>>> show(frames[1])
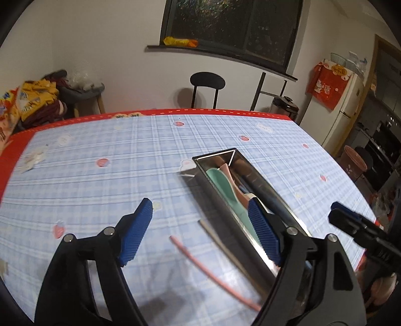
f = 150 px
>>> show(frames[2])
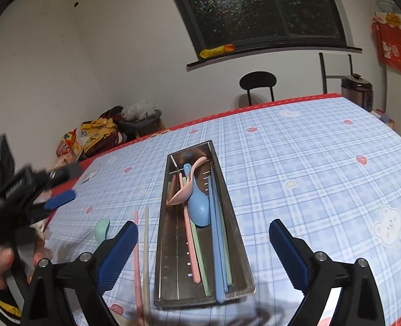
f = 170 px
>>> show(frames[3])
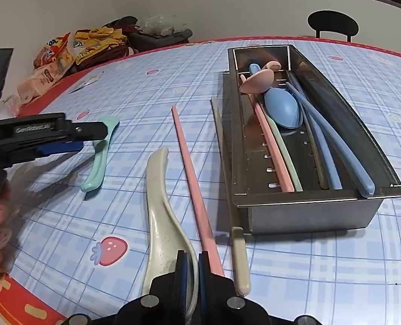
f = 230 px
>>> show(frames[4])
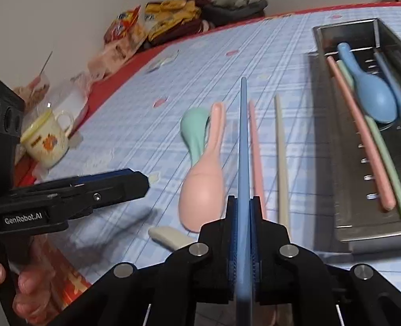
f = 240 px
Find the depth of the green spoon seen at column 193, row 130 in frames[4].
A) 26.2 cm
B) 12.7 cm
A)
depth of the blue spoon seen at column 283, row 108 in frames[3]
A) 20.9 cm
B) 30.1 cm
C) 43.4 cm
A)
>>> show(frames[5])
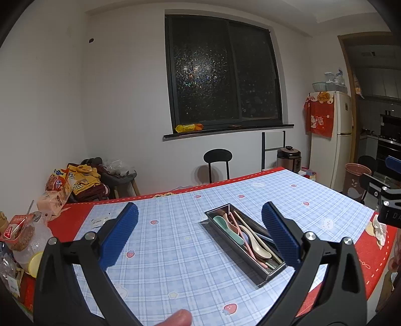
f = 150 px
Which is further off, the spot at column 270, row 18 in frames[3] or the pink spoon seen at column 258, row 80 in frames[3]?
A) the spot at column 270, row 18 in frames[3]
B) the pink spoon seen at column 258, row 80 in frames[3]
A)
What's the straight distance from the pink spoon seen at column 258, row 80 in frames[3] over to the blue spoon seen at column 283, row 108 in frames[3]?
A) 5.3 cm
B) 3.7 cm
B)
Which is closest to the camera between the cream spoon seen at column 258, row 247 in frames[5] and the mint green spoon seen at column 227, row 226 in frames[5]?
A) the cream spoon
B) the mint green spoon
A)
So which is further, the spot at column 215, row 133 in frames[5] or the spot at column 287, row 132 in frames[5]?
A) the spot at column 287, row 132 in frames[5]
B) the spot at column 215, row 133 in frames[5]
A)
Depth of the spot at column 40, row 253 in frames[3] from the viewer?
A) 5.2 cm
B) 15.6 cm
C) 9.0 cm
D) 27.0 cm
B)
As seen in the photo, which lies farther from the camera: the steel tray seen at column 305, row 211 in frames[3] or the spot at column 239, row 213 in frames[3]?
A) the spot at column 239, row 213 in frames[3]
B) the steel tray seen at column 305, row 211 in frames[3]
A)
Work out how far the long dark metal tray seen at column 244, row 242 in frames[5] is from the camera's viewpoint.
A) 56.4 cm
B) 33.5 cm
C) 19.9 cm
B)
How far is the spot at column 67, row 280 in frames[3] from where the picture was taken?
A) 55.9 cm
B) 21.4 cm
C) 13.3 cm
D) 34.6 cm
C)
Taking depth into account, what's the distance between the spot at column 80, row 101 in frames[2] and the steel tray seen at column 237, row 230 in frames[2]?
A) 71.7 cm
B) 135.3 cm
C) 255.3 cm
B)
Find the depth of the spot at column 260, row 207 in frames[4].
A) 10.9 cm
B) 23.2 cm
A)
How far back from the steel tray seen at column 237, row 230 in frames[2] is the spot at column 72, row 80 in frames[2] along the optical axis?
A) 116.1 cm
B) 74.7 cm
B)
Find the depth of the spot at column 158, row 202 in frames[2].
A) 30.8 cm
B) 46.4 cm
A)
